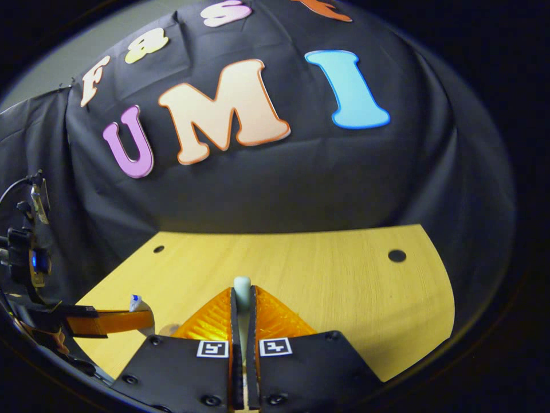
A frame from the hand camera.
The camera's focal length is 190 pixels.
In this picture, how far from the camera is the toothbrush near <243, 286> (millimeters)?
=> Estimated at 131 mm.
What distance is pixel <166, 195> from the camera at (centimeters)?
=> Roughly 60.7 cm from the viewpoint.
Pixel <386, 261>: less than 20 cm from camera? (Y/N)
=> N
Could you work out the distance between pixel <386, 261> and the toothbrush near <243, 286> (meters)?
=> It's about 0.413 m.
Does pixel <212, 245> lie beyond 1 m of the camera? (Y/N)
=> N
